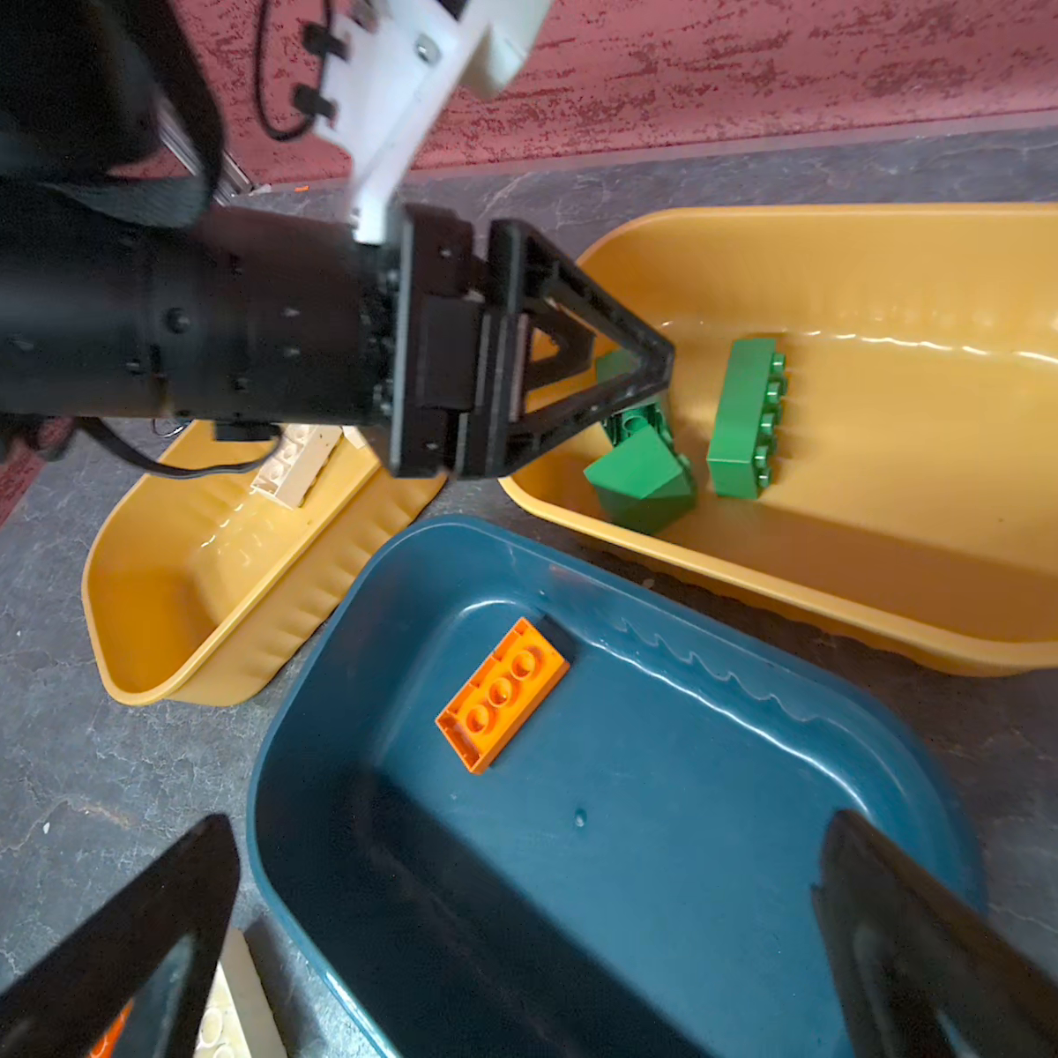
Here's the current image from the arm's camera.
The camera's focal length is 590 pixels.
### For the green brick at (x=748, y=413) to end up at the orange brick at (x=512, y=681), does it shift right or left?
Left

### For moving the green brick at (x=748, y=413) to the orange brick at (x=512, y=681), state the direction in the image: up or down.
Down

